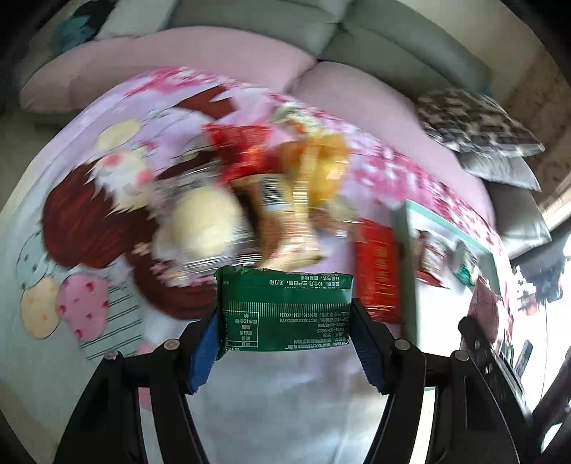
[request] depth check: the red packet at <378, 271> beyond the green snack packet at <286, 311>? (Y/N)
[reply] Y
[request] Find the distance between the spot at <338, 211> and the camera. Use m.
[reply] ~0.197 meters
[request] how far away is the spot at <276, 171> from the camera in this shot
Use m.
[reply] ~0.205 meters
